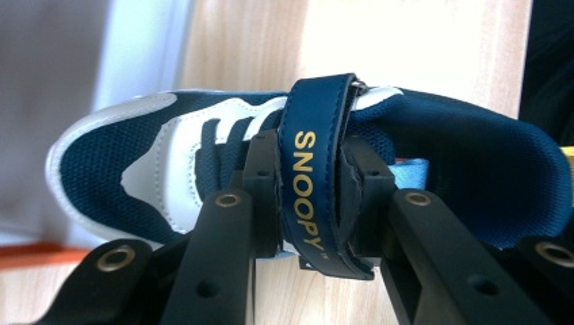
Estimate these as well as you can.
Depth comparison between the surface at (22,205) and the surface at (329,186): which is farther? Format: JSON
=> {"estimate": "surface at (22,205)"}
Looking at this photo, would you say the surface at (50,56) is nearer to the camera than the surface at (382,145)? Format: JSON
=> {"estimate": false}
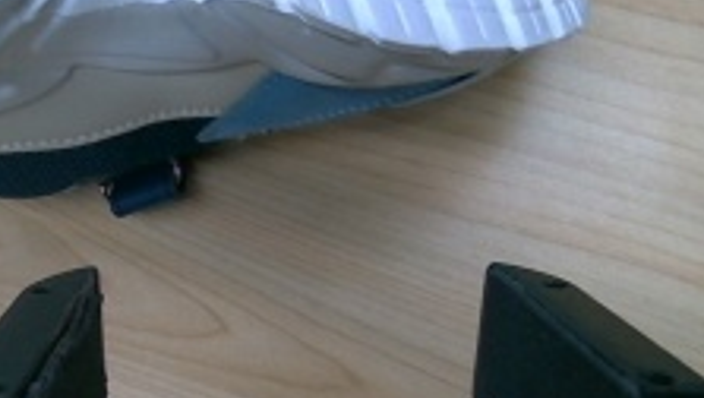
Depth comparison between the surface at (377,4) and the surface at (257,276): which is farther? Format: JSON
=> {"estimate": "surface at (257,276)"}
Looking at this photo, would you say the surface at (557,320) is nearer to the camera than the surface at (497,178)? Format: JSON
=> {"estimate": true}
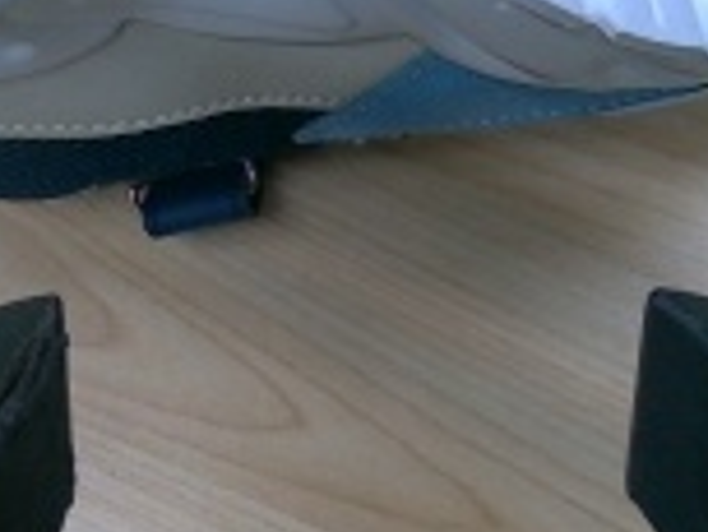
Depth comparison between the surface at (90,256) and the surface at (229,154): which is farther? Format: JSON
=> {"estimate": "surface at (90,256)"}
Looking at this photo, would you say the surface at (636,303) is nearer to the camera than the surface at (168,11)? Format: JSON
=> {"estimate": false}
